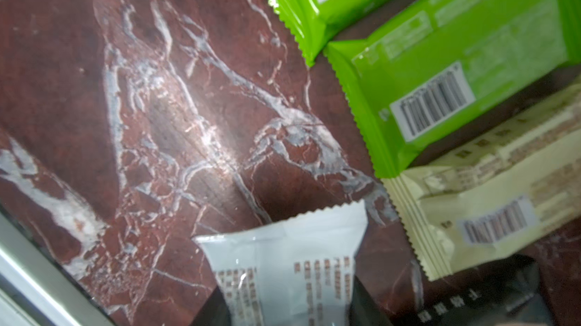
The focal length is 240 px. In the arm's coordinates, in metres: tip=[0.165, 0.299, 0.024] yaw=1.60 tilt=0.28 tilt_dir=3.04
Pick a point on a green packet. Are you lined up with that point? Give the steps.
Green packet: at (509, 21)
Going straight down, the gripper lands at: (289, 286)
Offset right in the picture ≈ 0.070 m
Offset up in the picture ≈ 0.093 m
Picture right, in the arm's axes = (cos(yaw), sin(yaw)) = (cos(1.60), sin(1.60)) = (-0.029, 1.000)
Picture up, in the arm's axes = (-sin(yaw), cos(yaw)) = (-1.000, -0.029)
Move = offset right * picture right + offset up * picture up = 0.070 * (-0.029, 1.000) + 0.093 * (-1.000, -0.029) = (-0.095, 0.067) m
New position = tip + move = (0.165, 0.299) + (-0.095, 0.067) = (0.070, 0.366) m
Distance to move = sqrt((-0.095)^2 + 0.067^2) = 0.116 m
Lined up (within 0.02 m)? 0.116 >= 0.02, so no
